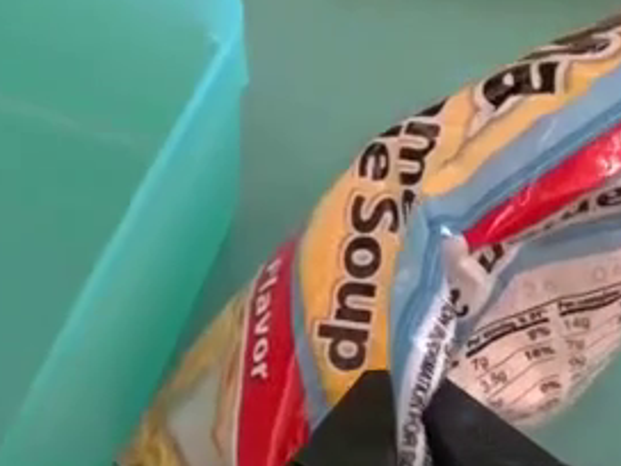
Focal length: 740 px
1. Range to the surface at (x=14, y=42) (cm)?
About 20.1 centimeters.
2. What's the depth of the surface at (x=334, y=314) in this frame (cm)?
Roughly 10.5 centimeters from the viewpoint.
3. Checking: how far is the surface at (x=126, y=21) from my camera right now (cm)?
Maybe 17.5 centimeters.
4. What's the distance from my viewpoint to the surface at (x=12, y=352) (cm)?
Its depth is about 18.3 centimeters.
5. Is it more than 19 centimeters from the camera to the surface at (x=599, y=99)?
no
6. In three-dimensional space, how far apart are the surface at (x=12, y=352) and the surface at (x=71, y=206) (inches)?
I'd say 1.7 inches.
